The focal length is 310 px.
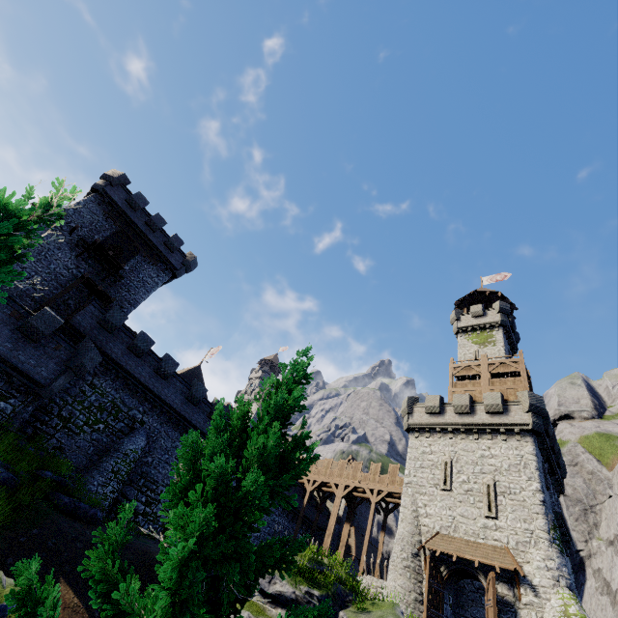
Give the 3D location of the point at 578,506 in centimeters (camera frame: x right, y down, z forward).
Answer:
(3750, 2744, 4294)

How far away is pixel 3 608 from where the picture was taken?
8156 mm

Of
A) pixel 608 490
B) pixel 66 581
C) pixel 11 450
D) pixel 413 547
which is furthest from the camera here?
pixel 608 490

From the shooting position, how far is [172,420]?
27812mm

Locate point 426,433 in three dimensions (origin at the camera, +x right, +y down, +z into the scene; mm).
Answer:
(10768, 11388, 28359)

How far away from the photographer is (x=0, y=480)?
584 inches

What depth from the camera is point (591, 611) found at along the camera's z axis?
116ft

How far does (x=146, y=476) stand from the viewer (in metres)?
25.2

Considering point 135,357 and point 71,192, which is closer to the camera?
point 71,192

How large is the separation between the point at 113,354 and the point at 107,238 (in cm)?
1183

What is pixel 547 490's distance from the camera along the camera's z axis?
73.3ft

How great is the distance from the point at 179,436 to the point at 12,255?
1051 inches

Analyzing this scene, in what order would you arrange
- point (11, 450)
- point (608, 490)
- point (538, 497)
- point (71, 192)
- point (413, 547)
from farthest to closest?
point (608, 490)
point (413, 547)
point (538, 497)
point (11, 450)
point (71, 192)

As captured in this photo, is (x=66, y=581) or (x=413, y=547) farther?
(x=413, y=547)

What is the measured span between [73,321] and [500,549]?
110 feet

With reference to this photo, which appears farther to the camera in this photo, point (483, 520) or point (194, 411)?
point (194, 411)

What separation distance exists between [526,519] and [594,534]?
34.4 metres

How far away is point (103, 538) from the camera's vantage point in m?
4.98

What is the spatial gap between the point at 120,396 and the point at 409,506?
24.9 metres

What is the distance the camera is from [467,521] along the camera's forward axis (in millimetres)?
21891

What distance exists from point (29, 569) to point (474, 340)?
40820 millimetres

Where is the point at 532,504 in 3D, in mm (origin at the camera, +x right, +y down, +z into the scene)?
(14966, 13091, 20688)

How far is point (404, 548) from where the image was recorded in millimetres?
22312
